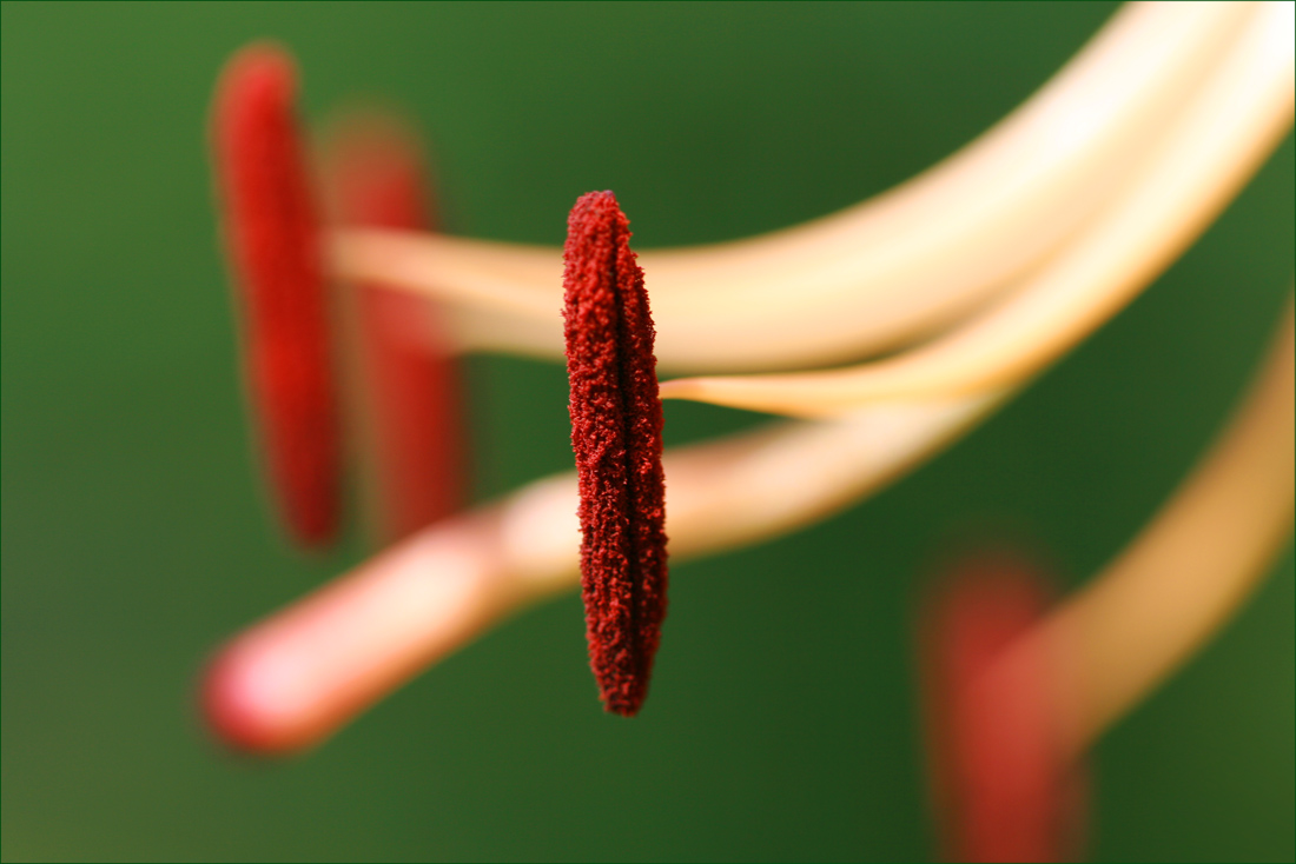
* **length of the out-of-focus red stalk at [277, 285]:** 2.0 centimeters
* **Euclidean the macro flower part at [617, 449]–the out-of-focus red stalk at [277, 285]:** 2.1 centimeters
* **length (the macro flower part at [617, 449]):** 1.7 centimeters
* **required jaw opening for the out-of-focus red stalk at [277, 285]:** 0.3 centimeters
